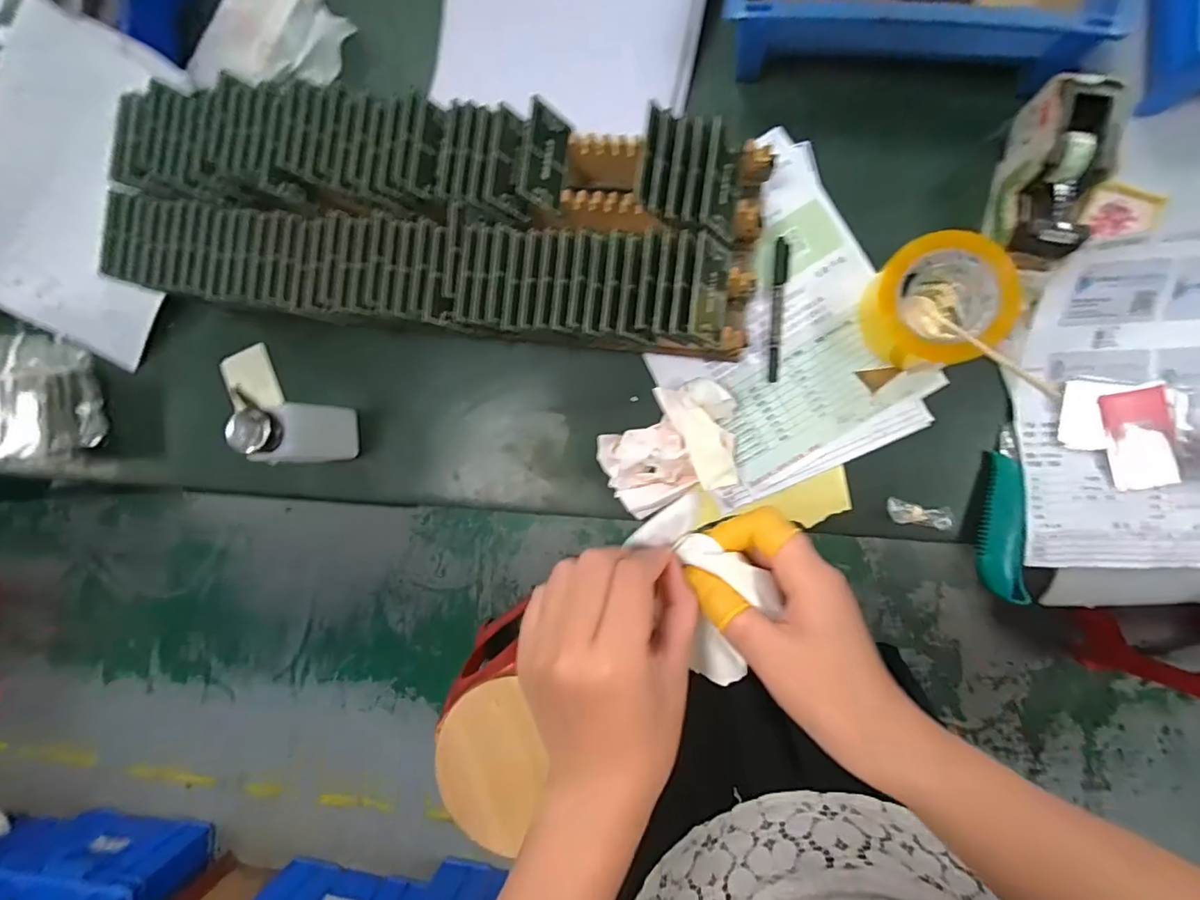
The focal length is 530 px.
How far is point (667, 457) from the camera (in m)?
0.48
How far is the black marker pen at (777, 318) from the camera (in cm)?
52.0
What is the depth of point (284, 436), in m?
0.50
